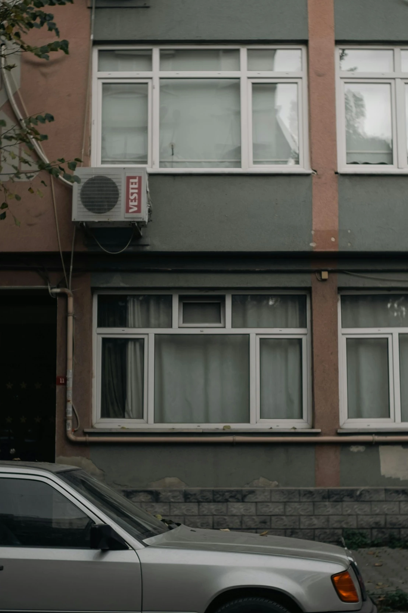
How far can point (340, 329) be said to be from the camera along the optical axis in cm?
1122

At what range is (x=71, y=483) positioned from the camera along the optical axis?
223 inches

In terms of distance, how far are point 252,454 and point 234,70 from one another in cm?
494

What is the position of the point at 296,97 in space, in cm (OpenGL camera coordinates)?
(120, 270, -1146)

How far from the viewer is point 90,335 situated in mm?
11028

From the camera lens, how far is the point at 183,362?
11.2 meters

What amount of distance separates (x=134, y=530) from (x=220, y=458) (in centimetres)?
518

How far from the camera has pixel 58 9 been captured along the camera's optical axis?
1141 centimetres

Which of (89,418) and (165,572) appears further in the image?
(89,418)

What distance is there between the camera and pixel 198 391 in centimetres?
1115

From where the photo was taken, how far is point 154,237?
10968 millimetres

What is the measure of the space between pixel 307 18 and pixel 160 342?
457 cm

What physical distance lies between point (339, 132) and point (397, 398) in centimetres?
348

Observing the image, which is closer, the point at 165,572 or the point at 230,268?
the point at 165,572

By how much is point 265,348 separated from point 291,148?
2610 mm

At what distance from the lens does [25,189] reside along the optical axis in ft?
35.9

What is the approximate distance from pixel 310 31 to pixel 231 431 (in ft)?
17.0

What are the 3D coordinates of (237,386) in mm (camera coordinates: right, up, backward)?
(422, -1023, -11156)

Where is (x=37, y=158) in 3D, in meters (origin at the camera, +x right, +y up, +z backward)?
(-2.10, 1.85, -11.02)

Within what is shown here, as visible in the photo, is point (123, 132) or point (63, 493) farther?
point (123, 132)

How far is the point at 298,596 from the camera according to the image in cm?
537
